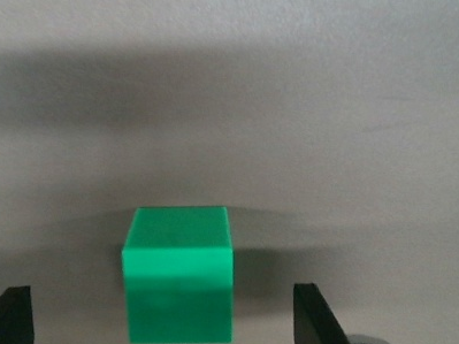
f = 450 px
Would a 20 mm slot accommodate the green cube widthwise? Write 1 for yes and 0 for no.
0
